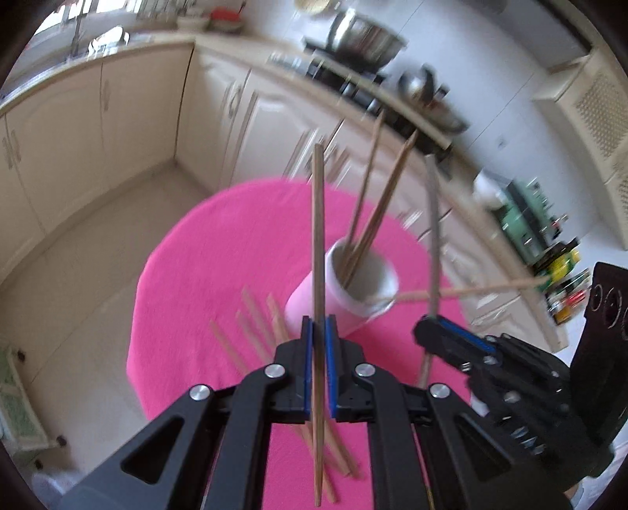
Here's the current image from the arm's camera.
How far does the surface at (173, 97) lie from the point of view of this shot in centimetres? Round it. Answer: The camera sees the surface at (173, 97) at a depth of 78 centimetres.
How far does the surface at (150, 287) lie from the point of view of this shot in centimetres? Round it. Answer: The camera sees the surface at (150, 287) at a depth of 22 centimetres.
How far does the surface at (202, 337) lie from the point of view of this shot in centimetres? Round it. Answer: The camera sees the surface at (202, 337) at a depth of 22 centimetres.
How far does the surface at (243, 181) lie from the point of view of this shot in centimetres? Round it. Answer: The camera sees the surface at (243, 181) at a depth of 97 centimetres.
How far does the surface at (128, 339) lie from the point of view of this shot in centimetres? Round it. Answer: The camera sees the surface at (128, 339) at a depth of 66 centimetres.
